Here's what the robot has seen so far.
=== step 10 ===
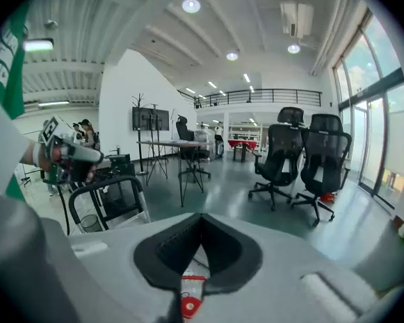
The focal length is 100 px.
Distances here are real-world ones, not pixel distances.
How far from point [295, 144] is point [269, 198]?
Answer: That's roughly 0.84 m.
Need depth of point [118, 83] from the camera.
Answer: Its depth is about 1.88 m.
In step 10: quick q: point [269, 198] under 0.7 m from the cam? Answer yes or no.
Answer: no
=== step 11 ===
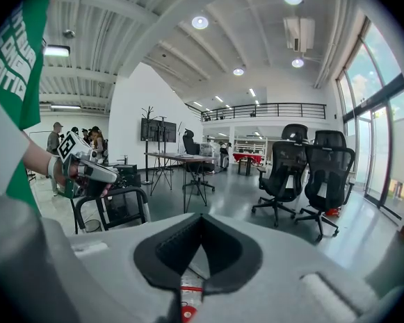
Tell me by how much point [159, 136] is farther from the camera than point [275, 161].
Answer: 2.02 m.
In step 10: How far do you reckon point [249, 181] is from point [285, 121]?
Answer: Roughly 1.30 m in a straight line.
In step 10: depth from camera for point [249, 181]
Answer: About 1.89 m from the camera.
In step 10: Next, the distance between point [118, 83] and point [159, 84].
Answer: Around 1.47 m.
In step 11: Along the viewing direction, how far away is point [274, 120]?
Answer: About 4.41 m.
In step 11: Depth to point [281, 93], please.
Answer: Estimated at 4.02 m.
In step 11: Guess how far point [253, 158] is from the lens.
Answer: It's roughly 3.09 m from the lens.
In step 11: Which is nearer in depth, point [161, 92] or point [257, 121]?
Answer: Should be point [161, 92].
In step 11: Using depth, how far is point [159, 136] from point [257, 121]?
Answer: Somewhere around 4.78 m.
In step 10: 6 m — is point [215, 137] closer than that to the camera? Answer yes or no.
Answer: yes
